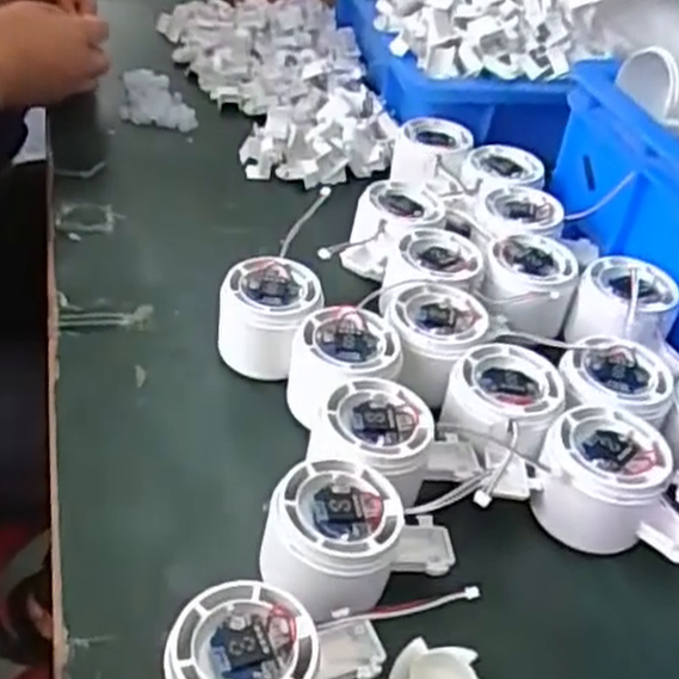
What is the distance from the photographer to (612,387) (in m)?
0.482

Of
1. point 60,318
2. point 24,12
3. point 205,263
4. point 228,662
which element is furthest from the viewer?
point 24,12

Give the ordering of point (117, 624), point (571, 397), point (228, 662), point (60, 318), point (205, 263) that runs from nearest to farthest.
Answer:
point (228, 662) < point (117, 624) < point (571, 397) < point (60, 318) < point (205, 263)

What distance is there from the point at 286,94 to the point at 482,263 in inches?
11.00

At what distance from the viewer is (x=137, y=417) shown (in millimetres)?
478

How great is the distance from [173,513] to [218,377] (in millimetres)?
104

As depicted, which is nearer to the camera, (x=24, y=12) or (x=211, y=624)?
(x=211, y=624)

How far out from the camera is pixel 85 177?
660 mm

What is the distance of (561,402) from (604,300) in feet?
0.363

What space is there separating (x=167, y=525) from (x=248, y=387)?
11.4 centimetres

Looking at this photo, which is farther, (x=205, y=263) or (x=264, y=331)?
(x=205, y=263)

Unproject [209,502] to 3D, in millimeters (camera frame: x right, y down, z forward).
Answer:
(-64, 81, 435)

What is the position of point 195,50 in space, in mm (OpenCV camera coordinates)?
(-133, -266, 798)

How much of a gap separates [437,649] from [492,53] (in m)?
0.479

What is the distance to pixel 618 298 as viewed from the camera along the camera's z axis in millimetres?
541

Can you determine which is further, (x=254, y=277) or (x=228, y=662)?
(x=254, y=277)

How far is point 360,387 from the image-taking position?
445 mm

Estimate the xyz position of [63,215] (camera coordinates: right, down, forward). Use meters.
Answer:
(-0.193, -0.087, 0.604)

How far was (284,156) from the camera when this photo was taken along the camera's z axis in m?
0.685

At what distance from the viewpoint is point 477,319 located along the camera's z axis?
19.81 inches

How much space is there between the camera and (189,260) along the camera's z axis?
58.9 cm

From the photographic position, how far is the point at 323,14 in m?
0.890

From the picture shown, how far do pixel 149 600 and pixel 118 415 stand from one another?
0.118 meters
